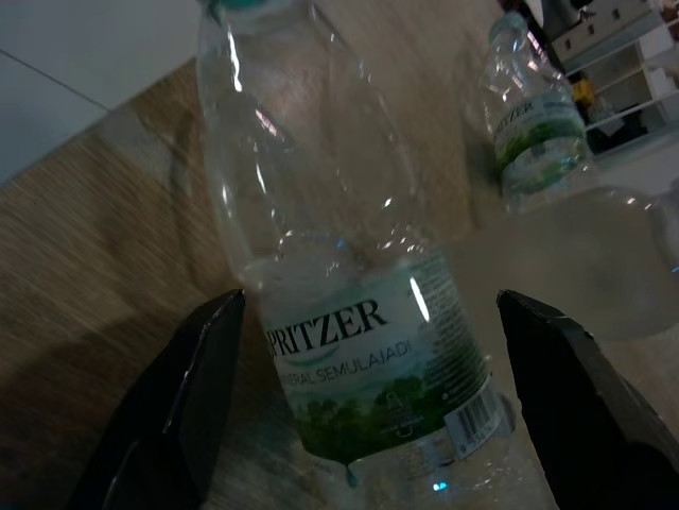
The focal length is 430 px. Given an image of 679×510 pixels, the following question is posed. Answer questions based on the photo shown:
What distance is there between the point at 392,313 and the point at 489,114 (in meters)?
0.299

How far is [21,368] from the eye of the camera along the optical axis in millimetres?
100

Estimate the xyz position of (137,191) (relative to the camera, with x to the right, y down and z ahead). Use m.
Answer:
(-0.065, -0.019, 0.136)

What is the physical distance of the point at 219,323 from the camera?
0.295 ft

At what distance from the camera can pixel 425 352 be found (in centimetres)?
11.4

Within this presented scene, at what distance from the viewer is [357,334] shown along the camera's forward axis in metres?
0.112

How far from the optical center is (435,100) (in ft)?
1.090

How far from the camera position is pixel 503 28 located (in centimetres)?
40.1

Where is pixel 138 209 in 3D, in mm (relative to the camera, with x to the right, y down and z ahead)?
(-63, -13, 134)

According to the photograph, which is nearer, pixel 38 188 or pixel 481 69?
pixel 38 188

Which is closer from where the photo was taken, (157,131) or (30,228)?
(30,228)

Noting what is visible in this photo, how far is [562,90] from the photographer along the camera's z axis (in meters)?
0.332

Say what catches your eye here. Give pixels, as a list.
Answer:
- clear plastic Spritzer water bottle (350, 320)

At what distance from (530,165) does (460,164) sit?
49mm

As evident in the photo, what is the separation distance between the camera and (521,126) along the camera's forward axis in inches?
12.72

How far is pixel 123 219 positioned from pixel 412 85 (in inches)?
9.67

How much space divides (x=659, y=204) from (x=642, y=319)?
0.131 ft

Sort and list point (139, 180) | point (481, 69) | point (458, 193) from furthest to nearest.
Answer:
point (481, 69), point (458, 193), point (139, 180)
